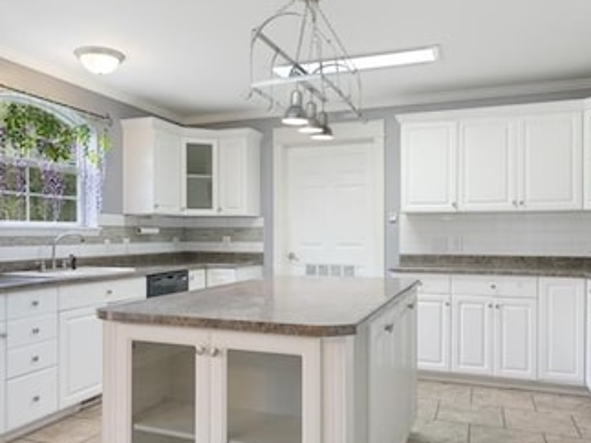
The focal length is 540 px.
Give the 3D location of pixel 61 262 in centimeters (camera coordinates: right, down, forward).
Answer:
(-182, 33, 411)

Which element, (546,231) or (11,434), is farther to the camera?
(546,231)

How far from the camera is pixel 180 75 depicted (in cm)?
440

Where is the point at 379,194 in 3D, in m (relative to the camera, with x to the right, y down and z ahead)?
(0.79, -0.24, 5.15)

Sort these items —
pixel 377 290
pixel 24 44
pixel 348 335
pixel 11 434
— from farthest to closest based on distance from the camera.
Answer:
1. pixel 24 44
2. pixel 11 434
3. pixel 377 290
4. pixel 348 335

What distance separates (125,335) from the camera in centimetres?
185

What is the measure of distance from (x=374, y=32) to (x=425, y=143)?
4.70 ft

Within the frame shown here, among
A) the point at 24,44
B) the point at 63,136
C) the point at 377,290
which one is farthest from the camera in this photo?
the point at 63,136

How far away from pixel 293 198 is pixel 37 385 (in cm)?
313

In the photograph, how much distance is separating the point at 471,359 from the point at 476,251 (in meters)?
1.06

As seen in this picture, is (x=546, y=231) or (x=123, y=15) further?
(x=546, y=231)

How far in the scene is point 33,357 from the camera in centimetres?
309

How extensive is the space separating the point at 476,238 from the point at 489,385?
50.3 inches

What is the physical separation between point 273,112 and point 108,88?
163cm

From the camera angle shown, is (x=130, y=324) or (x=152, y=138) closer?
(x=130, y=324)

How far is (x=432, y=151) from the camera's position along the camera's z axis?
4612 mm

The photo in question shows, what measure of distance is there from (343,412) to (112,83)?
3.87 m

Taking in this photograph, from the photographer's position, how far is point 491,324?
13.6 ft

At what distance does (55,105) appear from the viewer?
13.8ft

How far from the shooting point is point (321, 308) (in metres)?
1.94

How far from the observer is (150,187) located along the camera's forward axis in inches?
192

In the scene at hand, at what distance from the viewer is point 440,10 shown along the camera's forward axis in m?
3.16

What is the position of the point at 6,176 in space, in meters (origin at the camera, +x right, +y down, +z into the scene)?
(-2.06, -0.31, 3.78)
